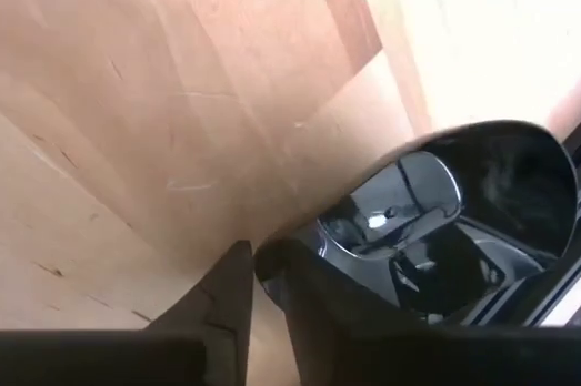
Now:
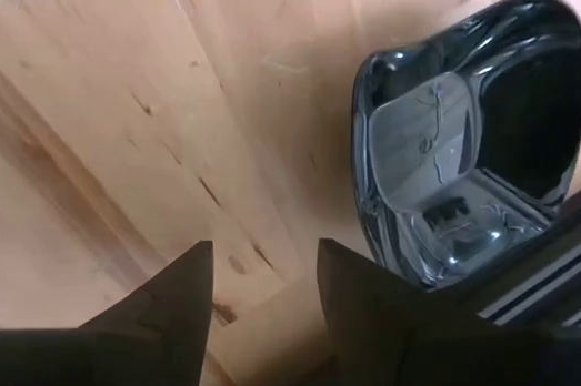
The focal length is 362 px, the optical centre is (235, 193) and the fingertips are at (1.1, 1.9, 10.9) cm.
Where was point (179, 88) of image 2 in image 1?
[85, 242]
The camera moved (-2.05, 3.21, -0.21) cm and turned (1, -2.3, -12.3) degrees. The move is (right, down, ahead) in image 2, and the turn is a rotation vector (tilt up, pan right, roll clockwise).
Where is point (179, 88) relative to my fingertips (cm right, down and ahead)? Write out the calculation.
In image 1: (85, 242)
Lens distortion: small
Corrected for the turn = (85, 242) rotated by (-1, 2.3, 12.3) degrees = (94, 216)
Parallax in y = 216 - 88 = 128 px
Pixels from centre = 216 - 193 = 23 px
Depth = (focal length * move down - pixels from centre * move ahead) / parallax = (362 * 3.21 - 23 * (-0.21)) / 128 = (1162.02 - (-4.83)) / 128 = 1166.85 / 128 = 9.1 cm
Right of the camera = (x - centre x) * depth / focal length = (179 - 235) * 9.1 / 362 = -1.4 cm
Down from the camera = (y - centre y) * depth / focal length = (88 - 193) * 9.1 / 362 = -2.6 cm
Offset = (right, down, depth) - fingertips = (-1.4, -2.6, 9.1) - (1.1, 1.9, 10.9) = (-2.5, -4.5, -1.8) cm
Is that point where the fingertips would close? no
